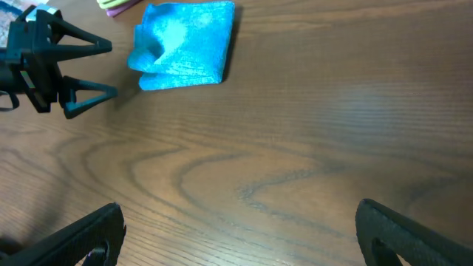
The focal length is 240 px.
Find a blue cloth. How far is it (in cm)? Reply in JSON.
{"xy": [182, 32], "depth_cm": 34.7}
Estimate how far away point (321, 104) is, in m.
0.263
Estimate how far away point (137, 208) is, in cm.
31.2
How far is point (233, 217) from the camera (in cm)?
25.5
